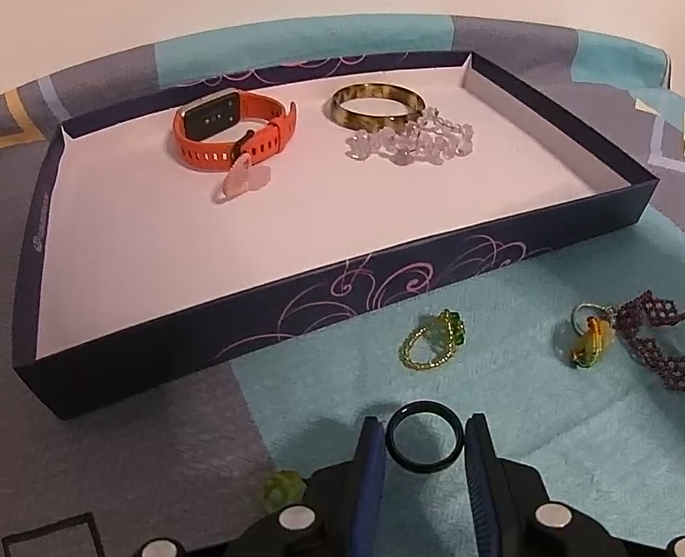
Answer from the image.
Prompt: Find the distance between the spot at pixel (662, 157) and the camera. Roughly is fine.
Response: 28 centimetres

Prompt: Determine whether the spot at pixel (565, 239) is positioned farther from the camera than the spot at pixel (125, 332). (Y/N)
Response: Y

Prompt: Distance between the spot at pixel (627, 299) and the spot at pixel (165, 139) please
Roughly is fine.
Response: 27 centimetres

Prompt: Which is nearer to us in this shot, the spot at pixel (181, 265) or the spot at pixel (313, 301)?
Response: The spot at pixel (313, 301)

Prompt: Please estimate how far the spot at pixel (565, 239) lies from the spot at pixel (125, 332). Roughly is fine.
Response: 19 centimetres

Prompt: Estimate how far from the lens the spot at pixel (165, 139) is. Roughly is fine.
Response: 26 centimetres

